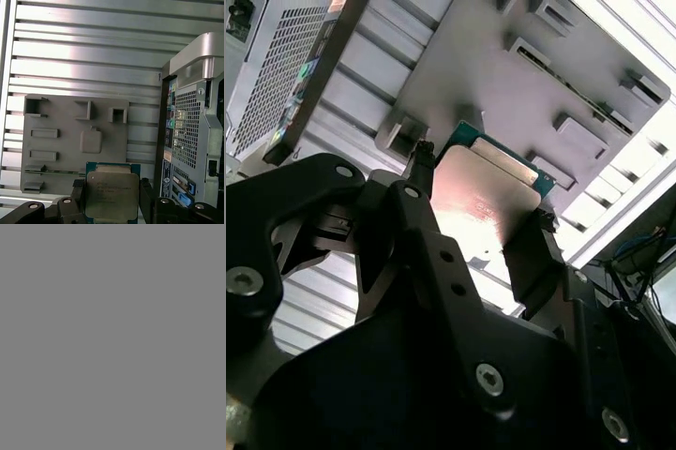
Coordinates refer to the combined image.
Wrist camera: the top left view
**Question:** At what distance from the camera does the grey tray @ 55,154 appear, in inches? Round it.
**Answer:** 14 in

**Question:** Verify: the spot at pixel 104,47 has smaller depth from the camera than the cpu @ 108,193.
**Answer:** no

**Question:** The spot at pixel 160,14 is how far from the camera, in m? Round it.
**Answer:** 0.41 m

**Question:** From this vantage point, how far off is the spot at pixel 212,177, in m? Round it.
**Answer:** 0.23 m

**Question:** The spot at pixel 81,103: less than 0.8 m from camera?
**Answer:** yes

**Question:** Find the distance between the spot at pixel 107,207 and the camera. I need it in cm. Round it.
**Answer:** 15 cm

